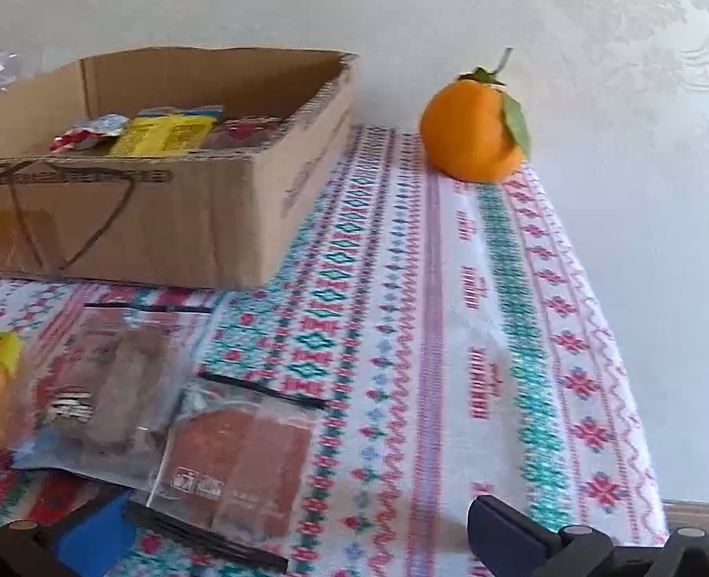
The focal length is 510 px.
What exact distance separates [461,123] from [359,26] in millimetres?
144

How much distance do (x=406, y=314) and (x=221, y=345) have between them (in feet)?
0.279

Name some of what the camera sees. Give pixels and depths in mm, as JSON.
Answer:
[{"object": "orange fruit", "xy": [475, 129], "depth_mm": 357}]

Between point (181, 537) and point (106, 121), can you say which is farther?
point (106, 121)

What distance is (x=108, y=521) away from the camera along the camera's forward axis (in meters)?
0.100

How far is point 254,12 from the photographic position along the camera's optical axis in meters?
0.417

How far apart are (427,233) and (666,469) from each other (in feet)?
2.088

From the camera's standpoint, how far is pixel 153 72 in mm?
403

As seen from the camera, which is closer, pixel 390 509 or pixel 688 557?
pixel 688 557

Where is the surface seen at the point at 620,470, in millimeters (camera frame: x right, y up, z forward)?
(104, -65, 170)

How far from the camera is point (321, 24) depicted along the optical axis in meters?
0.419

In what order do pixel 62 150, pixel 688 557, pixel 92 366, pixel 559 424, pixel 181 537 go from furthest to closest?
pixel 62 150
pixel 559 424
pixel 92 366
pixel 181 537
pixel 688 557

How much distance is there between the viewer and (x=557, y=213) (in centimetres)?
48.7

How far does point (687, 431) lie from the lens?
0.613 m

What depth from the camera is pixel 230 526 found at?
0.139m

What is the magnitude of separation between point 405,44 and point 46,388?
1.297 ft

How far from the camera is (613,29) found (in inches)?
15.10

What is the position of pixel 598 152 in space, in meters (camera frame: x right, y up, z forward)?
(0.234, 0.138, 0.449)
